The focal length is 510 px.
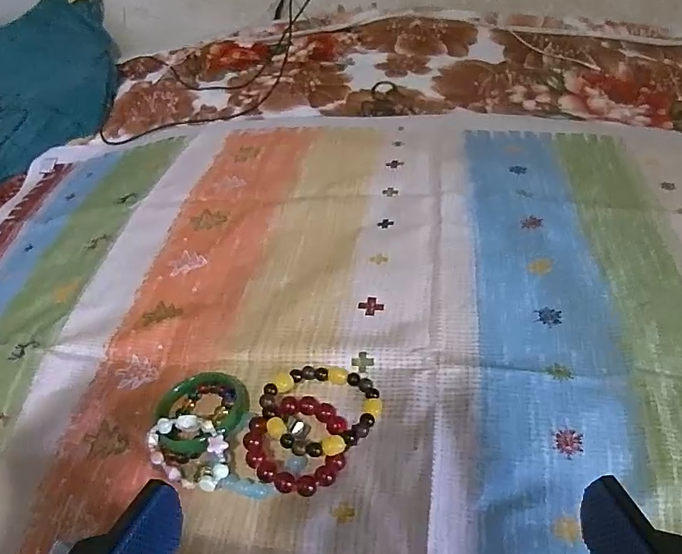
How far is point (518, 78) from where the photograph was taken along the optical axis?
0.718 m

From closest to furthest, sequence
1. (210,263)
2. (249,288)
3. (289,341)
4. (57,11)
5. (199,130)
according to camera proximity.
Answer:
(289,341) → (249,288) → (210,263) → (199,130) → (57,11)

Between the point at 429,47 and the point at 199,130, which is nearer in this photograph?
the point at 199,130

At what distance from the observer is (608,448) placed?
0.282 meters

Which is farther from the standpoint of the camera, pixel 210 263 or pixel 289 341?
pixel 210 263

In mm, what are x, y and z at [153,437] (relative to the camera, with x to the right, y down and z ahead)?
(-133, 108, 324)

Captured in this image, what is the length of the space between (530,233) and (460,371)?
0.595 ft

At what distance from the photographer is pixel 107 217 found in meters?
0.583

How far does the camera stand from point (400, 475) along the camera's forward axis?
11.50 inches

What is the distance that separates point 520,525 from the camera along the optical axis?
25.5cm

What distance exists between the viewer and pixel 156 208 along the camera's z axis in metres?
0.573

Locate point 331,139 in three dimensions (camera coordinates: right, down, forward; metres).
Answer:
(-0.015, -0.179, 0.645)

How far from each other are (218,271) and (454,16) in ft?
2.198

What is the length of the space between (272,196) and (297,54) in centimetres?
45.2

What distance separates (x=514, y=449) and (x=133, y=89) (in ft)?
3.022

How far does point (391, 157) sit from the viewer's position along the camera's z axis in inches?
23.30

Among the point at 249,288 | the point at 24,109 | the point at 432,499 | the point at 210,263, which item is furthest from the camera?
the point at 24,109

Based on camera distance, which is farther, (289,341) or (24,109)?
(24,109)

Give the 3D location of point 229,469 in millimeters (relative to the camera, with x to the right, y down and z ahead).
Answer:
(-77, 126, 314)

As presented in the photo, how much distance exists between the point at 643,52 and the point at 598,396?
714 mm

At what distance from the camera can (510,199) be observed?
0.500 m

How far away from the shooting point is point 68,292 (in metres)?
0.484

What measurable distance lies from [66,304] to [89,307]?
1.42 inches
